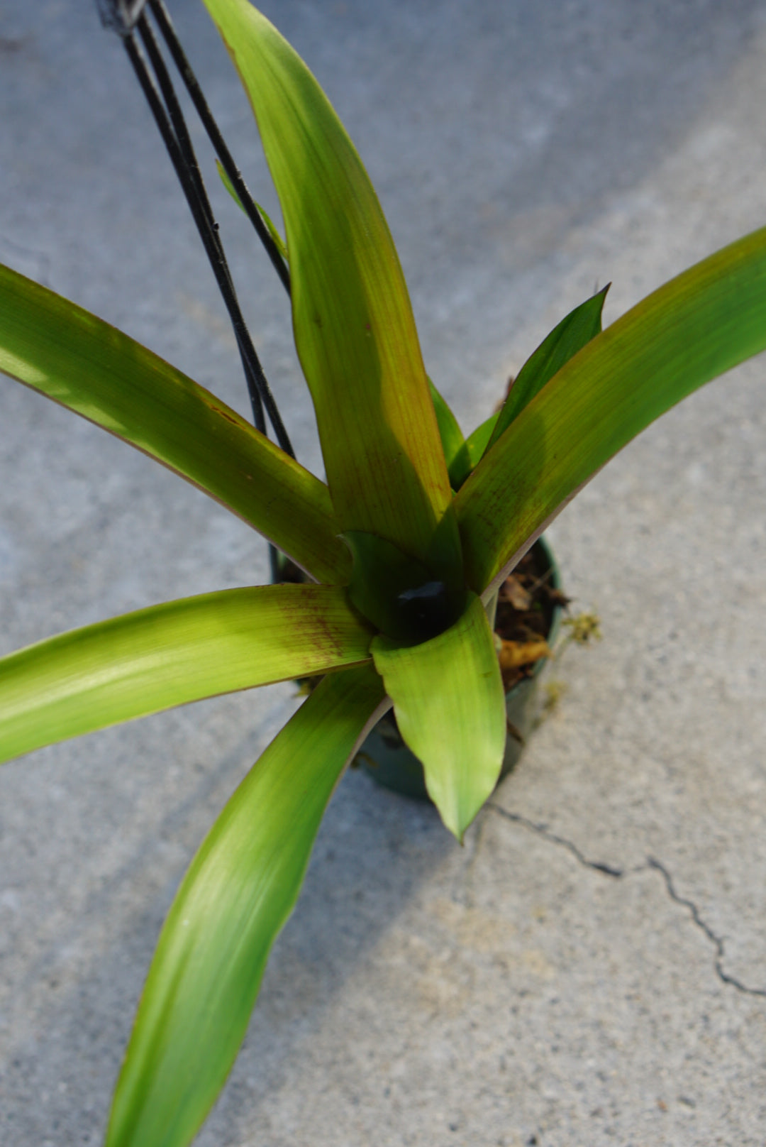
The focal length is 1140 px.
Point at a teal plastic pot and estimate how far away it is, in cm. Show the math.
Location: (517, 708)
Edge pixels: (384, 786), (561, 612)
Span in pixels = sqrt((561 - 384)**2 + (786 - 612)**2) = 248 px
Actual span ~ 13.8 cm
Depth = focal length * actual span / span in pixels = 1140 * 13.8 / 248 = 63.4 cm
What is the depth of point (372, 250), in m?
0.429
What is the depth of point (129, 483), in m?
0.849
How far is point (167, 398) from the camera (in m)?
0.440
